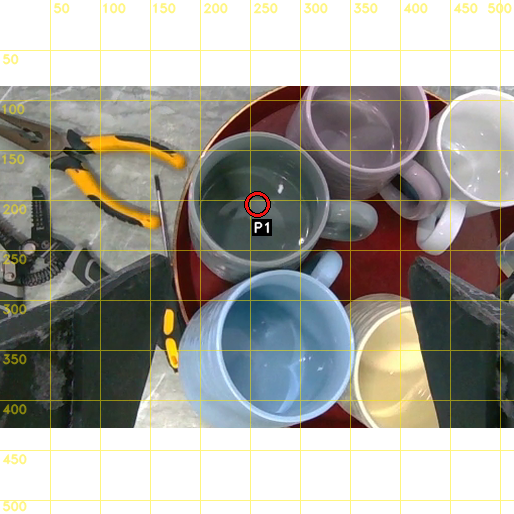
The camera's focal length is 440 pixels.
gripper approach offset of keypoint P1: 6.0 in
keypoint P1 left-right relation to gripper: Left
